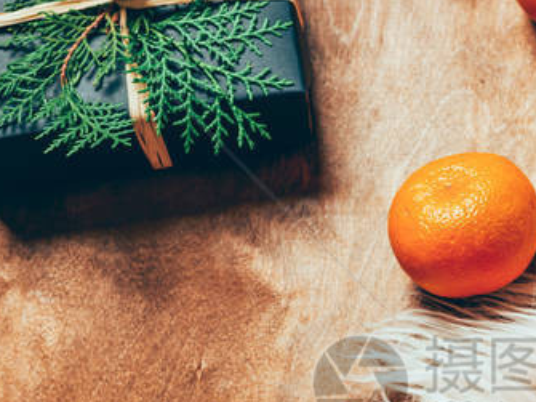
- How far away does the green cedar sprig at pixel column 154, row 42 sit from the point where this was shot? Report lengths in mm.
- Roughly 731 millimeters from the viewpoint.
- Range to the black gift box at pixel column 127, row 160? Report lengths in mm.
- Roughly 764 millimeters.
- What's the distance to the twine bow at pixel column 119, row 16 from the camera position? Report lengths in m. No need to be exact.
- 0.73 meters or so.
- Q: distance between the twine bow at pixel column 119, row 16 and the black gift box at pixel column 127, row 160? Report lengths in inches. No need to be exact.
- 3 inches
